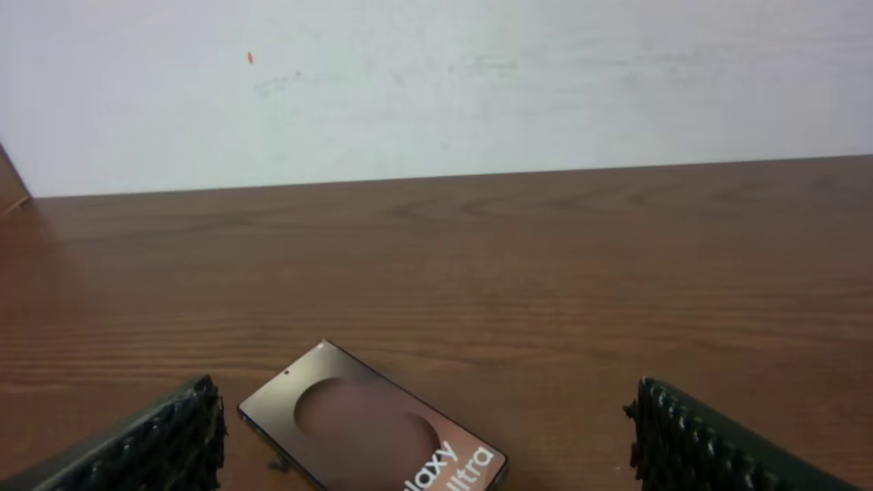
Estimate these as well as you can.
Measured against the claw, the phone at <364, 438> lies left.
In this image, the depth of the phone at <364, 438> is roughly 0.27 m.
